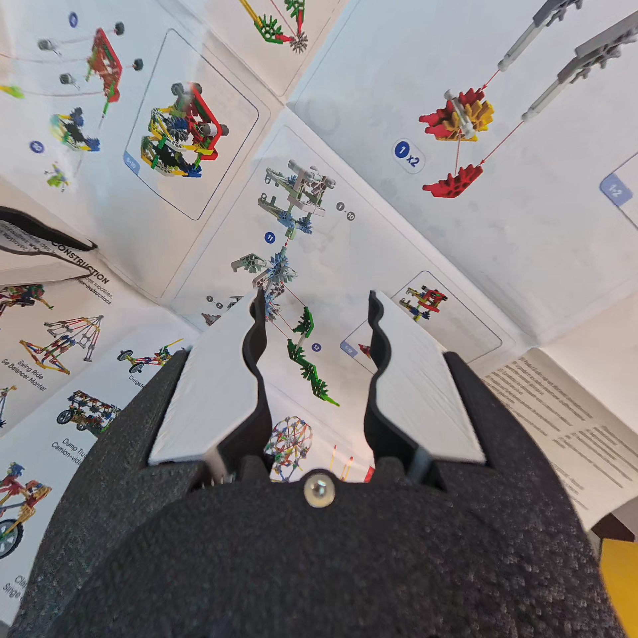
**The surface at (339, 272) is how far from the surface at (378, 205)?
A: 1.6 inches
B: 0.8 inches
C: 3.2 inches
D: 0.4 inches**
A: 1.6 inches

**whats closer to the camera the surface at (224, 390) or the surface at (339, 272)
A: the surface at (224, 390)
B: the surface at (339, 272)**
A: the surface at (224, 390)

**Please determine how far apart the surface at (586, 520) and the surface at (556, 311) are.
A: 3.4 inches
B: 5.1 inches**
B: 5.1 inches

**What's the as-the-crow-flies distance from the surface at (224, 390) to the surface at (547, 415)?
A: 13.8 inches
B: 27.6 inches
C: 6.9 inches**
C: 6.9 inches

**Which sits in front relative to the camera, the surface at (586, 520) or the surface at (556, 311)?
A: the surface at (586, 520)
B: the surface at (556, 311)**
B: the surface at (556, 311)

**Say whether the surface at (378, 205) is located less than 12 inches from the camera that shot this.
A: Yes
B: No**
A: Yes

